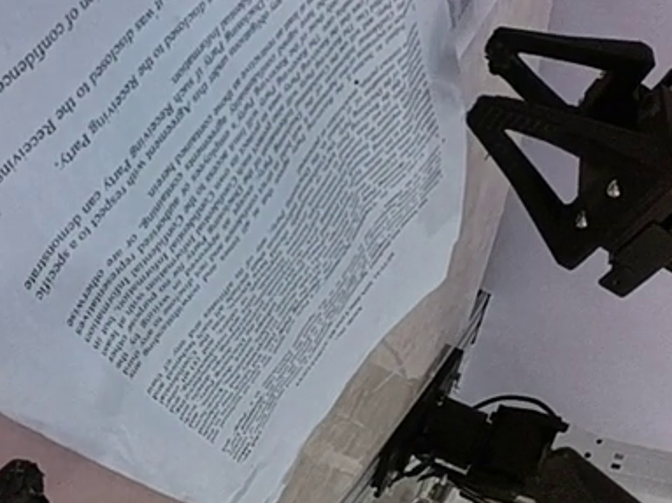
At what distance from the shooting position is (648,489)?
0.489 meters

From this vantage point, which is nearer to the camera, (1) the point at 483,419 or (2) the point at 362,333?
(2) the point at 362,333

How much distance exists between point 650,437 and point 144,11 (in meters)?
0.826

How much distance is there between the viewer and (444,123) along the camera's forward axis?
0.335 m

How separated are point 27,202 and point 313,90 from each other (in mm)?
106

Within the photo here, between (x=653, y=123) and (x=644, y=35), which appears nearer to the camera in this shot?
(x=653, y=123)

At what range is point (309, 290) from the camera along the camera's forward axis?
24.5 centimetres

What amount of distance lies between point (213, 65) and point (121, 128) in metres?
0.032

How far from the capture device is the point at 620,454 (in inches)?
20.45

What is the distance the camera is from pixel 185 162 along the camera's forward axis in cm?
14.6

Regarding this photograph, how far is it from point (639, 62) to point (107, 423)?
245mm

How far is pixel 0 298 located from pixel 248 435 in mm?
156

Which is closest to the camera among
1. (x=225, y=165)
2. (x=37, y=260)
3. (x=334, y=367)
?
(x=37, y=260)

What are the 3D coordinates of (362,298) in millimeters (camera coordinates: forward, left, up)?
(308, -13, -24)

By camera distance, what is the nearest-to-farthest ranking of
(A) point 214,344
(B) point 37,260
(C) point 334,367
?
(B) point 37,260 < (A) point 214,344 < (C) point 334,367

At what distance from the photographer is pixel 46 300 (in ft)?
0.398

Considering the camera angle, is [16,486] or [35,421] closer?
[16,486]

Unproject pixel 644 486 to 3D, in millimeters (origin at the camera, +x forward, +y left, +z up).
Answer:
(491, -281, -217)

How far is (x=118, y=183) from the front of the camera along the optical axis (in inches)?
5.05

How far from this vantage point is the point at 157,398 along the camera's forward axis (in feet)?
0.572

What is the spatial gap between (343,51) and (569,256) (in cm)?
13.0

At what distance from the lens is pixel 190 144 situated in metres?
0.145

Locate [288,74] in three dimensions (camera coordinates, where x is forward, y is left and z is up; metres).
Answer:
(0.174, 0.013, 0.051)
